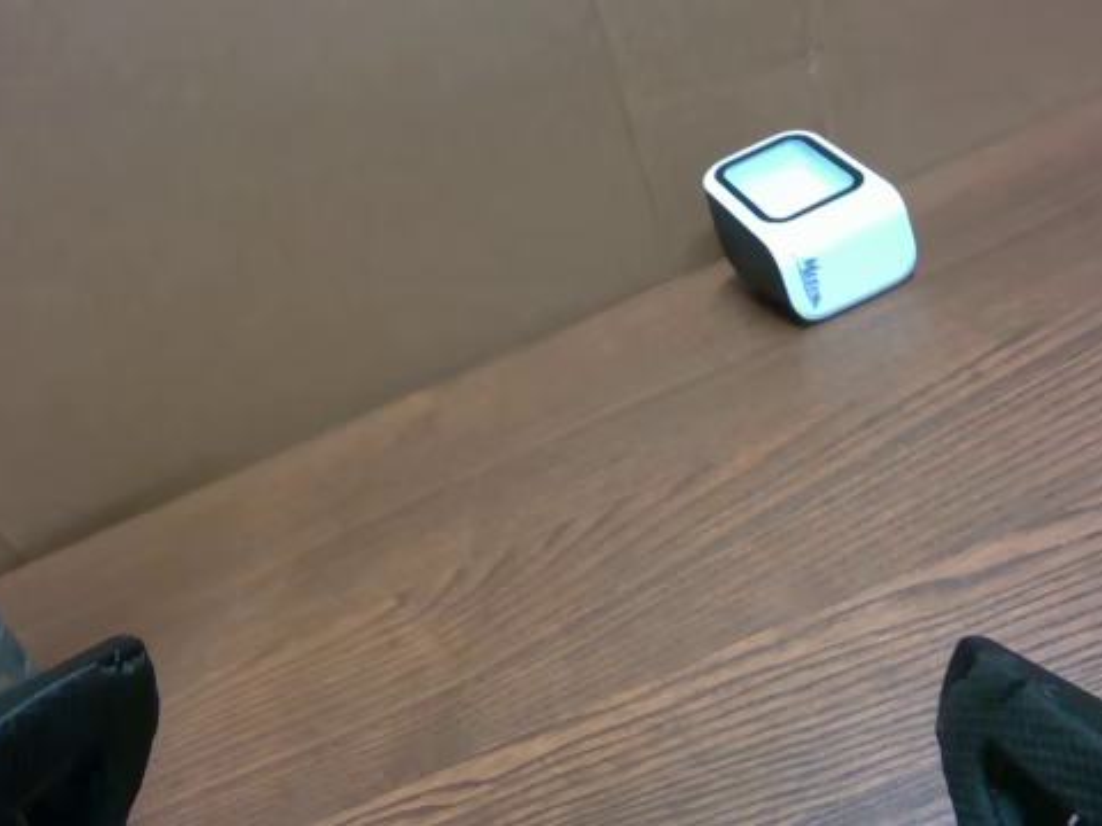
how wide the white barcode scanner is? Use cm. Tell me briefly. roughly 11.2 centimeters
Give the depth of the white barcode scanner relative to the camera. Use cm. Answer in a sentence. The white barcode scanner sits about 45.9 centimeters away.
